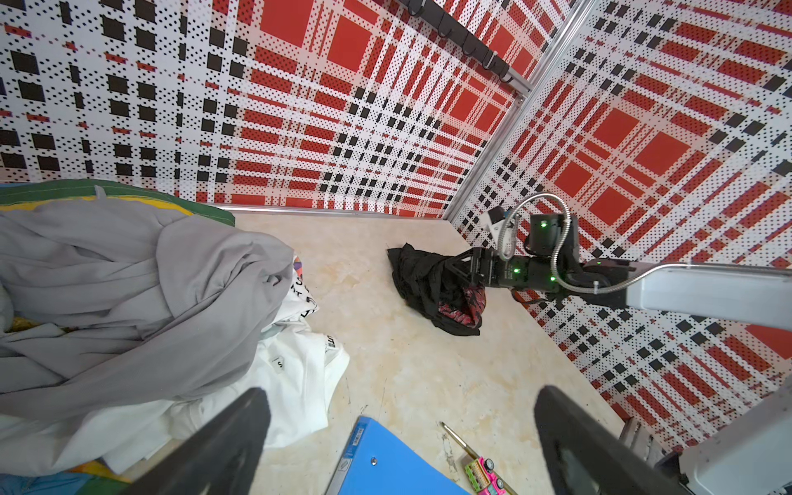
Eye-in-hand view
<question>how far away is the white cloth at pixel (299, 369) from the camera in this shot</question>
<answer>The range from the camera to the white cloth at pixel (299, 369) is 35.3 cm.</answer>
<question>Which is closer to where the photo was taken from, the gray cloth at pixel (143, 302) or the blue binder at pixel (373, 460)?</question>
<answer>Out of the gray cloth at pixel (143, 302) and the blue binder at pixel (373, 460), closest to the camera is the gray cloth.</answer>
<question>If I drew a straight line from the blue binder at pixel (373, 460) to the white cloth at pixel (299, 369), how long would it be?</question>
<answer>Taking depth into account, the blue binder at pixel (373, 460) and the white cloth at pixel (299, 369) are 14.0 cm apart.</answer>
